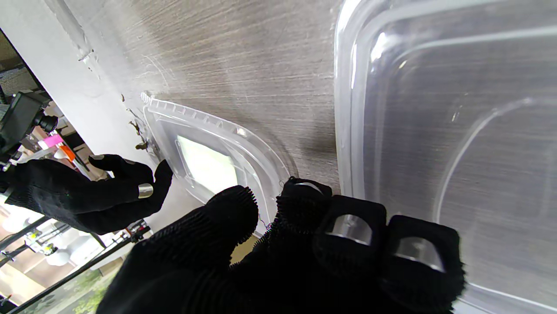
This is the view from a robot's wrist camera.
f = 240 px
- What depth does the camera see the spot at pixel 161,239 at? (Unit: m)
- It's about 0.067 m away.
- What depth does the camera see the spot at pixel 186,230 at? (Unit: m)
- It's about 0.070 m away.
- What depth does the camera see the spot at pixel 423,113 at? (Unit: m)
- It's about 0.079 m away.
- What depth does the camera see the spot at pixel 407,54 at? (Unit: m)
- It's about 0.073 m away.
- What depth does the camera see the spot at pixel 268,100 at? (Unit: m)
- It's about 0.123 m away.
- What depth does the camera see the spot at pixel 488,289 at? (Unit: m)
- It's about 0.101 m away.
